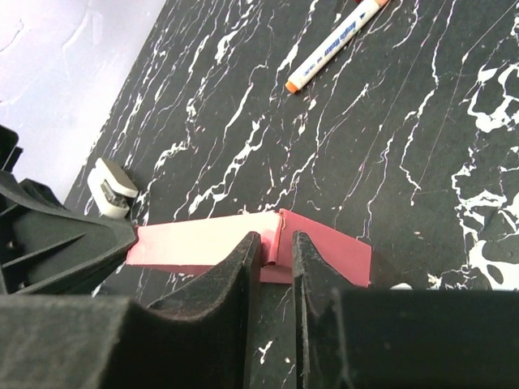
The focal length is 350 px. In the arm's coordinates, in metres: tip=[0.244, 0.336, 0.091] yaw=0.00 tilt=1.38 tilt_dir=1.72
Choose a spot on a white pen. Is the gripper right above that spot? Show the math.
White pen: at (314, 62)
Going straight down, the gripper lands at: (275, 239)
Offset right in the picture ≈ -0.018 m (as if seen from straight overhead; perspective puts the point's pixel right of the landing spot)
Offset up in the picture ≈ 0.169 m
Picture right, in the arm's axes = (cos(yaw), sin(yaw)) = (cos(0.00), sin(0.00)) = (1.000, 0.000)
Picture up, in the arm's axes = (-sin(yaw), cos(yaw)) = (0.000, 1.000)
Move = offset right × picture right + offset up × picture up = -0.018 × (1.000, 0.000) + 0.169 × (0.000, 1.000) = (-0.018, 0.169) m
Target = tip + move = (0.244, 0.336) + (-0.018, 0.169) = (0.226, 0.505) m
Distance to move = √((-0.018)² + 0.169²) = 0.170 m
Lined up (within 0.02 m)? 0.170 ≥ 0.02, so no
